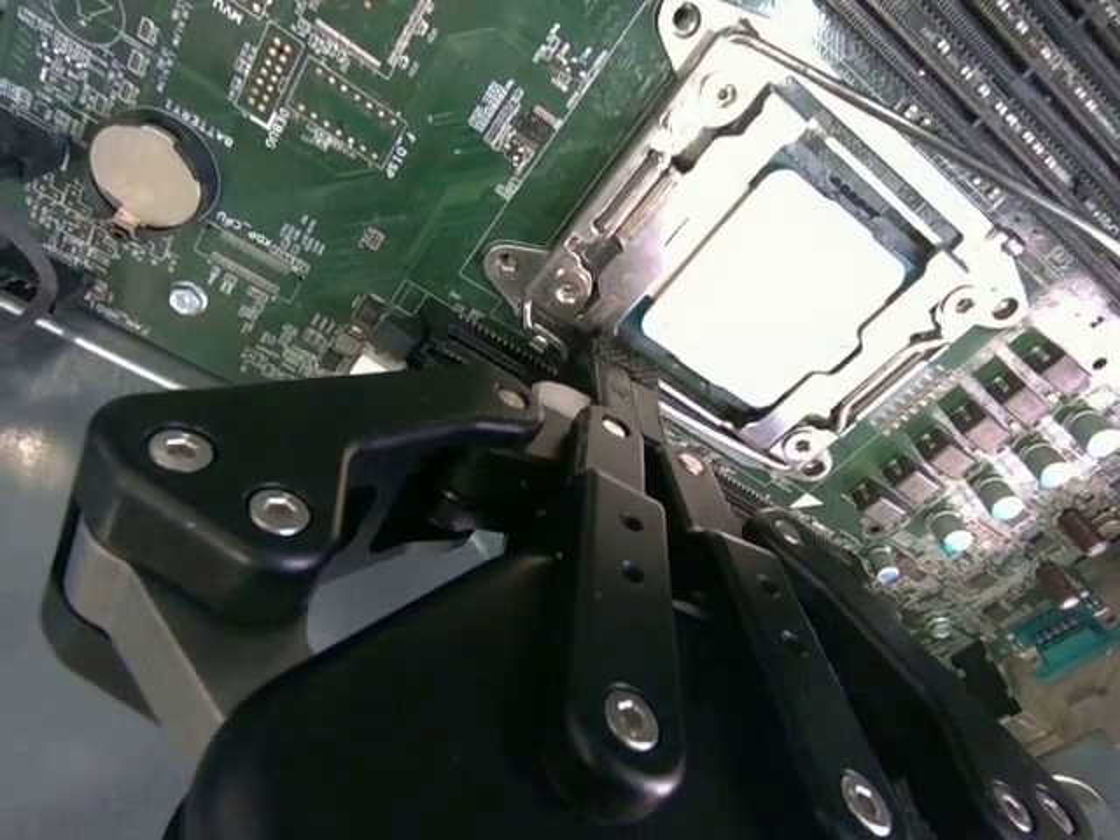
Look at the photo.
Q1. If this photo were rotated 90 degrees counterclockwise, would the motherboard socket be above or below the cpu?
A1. Below.

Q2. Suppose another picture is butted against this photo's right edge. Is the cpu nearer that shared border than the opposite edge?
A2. Yes.

